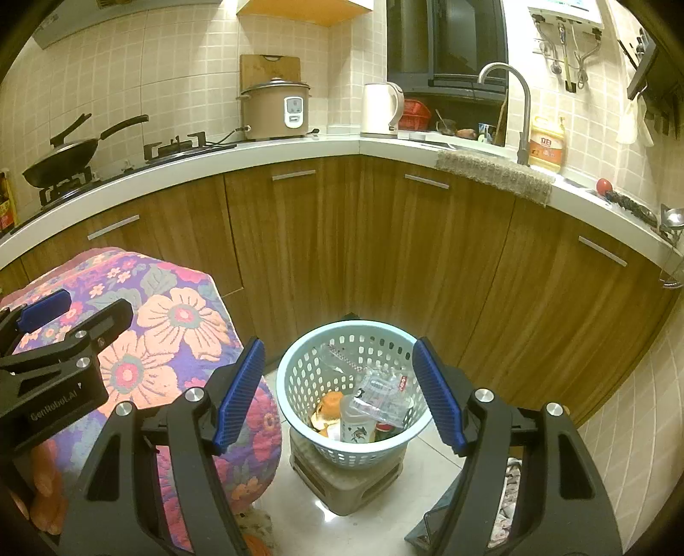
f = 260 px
1. If I'm looking through this camera, how far away is the basket at (299, 368), in centimeters? Reply in plain English.
The range from the camera to the basket at (299, 368) is 46.5cm.
2. the depth at the bench at (299, 152), in centimeters? Reply in plain English.
The bench at (299, 152) has a depth from the camera of 65.6cm.
3. distance camera the small bottle at (357, 421)
[centimeters] Reply in plain English.
The small bottle at (357, 421) lies at roughly 37.6cm from the camera.
4. The low stool at (346, 483) is how far from the camera, in centimeters? Reply in plain English.
The estimated depth of the low stool at (346, 483) from the camera is 42.6cm.
5. hey which is further back, the orange scrap at (329, 406) or the point at (236, 205)
Reply in plain English.
In this photo, of the orange scrap at (329, 406) and the point at (236, 205), the more distant one is the point at (236, 205).
